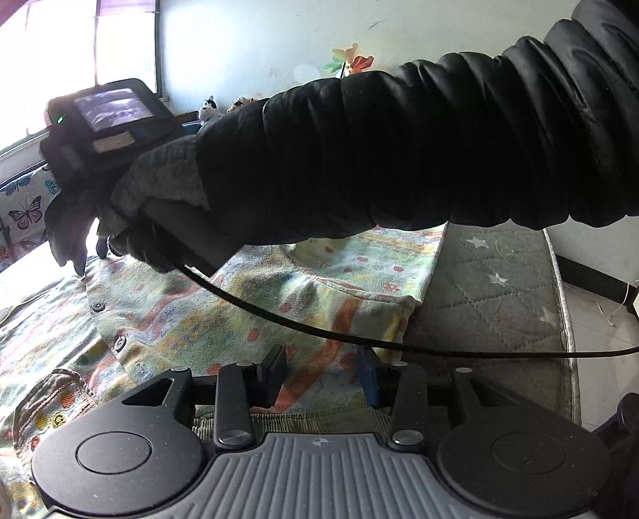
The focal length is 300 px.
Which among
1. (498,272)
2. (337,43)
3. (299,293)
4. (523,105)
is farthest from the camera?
(337,43)

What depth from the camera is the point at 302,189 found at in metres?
0.152

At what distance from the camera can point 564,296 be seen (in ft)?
0.722

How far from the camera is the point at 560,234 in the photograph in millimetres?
1305

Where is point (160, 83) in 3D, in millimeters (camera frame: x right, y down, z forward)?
(-1590, -1917, 2114)

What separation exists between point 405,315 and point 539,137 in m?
0.142

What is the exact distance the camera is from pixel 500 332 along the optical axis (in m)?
0.189

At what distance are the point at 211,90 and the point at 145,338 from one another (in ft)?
8.141

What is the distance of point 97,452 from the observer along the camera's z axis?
0.044 m

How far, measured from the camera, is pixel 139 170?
150 millimetres

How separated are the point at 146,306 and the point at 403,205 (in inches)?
8.03

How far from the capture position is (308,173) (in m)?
0.147

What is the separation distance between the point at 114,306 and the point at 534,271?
1.333 feet

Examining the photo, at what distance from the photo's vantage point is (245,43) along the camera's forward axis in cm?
158.4

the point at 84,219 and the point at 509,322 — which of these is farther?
the point at 509,322

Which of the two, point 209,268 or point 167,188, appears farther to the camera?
point 209,268

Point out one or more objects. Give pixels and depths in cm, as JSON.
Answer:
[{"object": "colourful paper pinwheel", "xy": [349, 60], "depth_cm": 125.4}, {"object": "scuffed white wall", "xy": [248, 48], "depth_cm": 159.7}]

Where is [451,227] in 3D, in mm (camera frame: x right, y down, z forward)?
(153, -62, 329)
